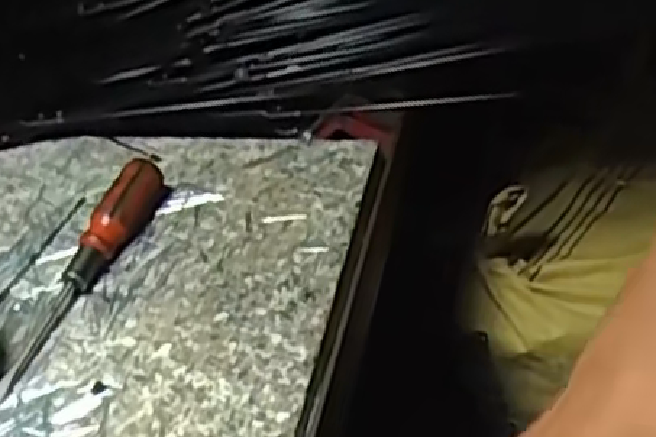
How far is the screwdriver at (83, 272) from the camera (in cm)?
43.9
